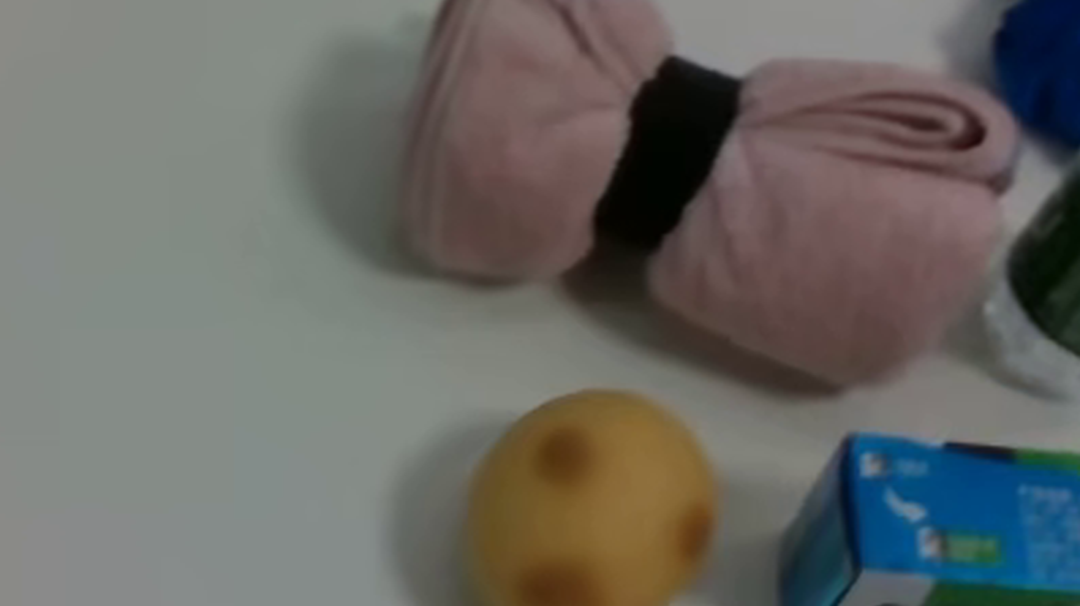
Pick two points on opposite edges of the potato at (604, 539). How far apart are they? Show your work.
Actual size ≈ 5.9 cm
Edge pixels: (502, 438), (666, 601)
Apparent size = √((666 - 502)² + (601 - 438)²) = 231 px
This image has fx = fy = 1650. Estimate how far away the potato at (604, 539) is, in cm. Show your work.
Distance from the camera = focal length × actual size / apparent size = 1650 × 5.9 / 231 = 42.1 cm
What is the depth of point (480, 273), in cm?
50.5
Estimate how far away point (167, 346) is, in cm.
48.9
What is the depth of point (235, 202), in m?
0.519
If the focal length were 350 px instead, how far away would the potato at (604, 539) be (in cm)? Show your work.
Distance from the camera = focal length × actual size / apparent size = 350 × 5.9 / 231 = 8.9 cm
